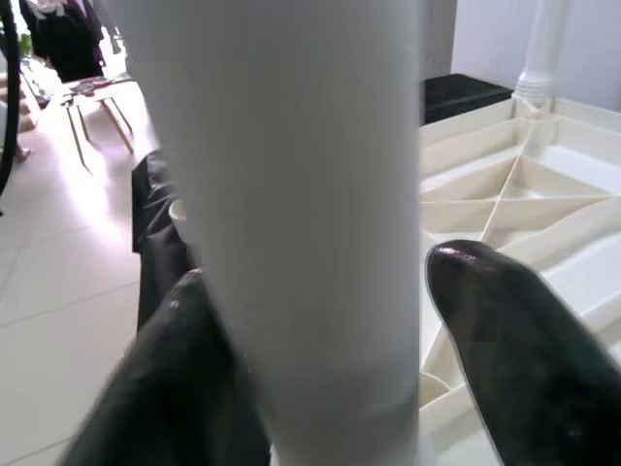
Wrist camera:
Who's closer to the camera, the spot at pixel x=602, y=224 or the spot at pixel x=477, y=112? The spot at pixel x=602, y=224
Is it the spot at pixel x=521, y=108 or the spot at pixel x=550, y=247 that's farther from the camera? The spot at pixel x=521, y=108
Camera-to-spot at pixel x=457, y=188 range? Roughly 0.410 m
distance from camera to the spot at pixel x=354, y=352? Roughly 0.061 m
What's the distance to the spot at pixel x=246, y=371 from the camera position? Roughly 0.069 m
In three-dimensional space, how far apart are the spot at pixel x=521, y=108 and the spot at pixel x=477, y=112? Roughly 0.063 m
